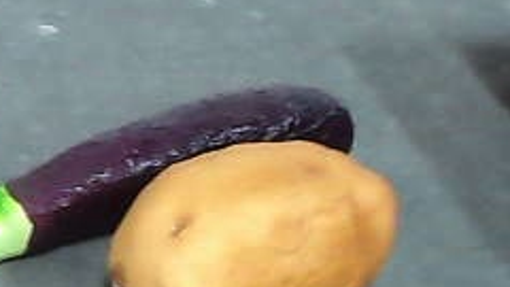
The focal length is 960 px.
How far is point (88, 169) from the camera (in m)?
0.338
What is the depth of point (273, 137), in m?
0.362
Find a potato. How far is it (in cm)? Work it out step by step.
Pixel: (253, 241)
Opposite edges: (111, 272), (396, 213)
Span in the image = √((396 - 111)² + (272 - 213)²) = 291 px
Real span ≈ 9.1 cm
Depth = focal length × real span / span in the image = 960 × 9.1 / 291 = 30.0 cm
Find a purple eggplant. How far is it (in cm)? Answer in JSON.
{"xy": [77, 194], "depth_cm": 33.3}
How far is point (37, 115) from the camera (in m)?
0.425
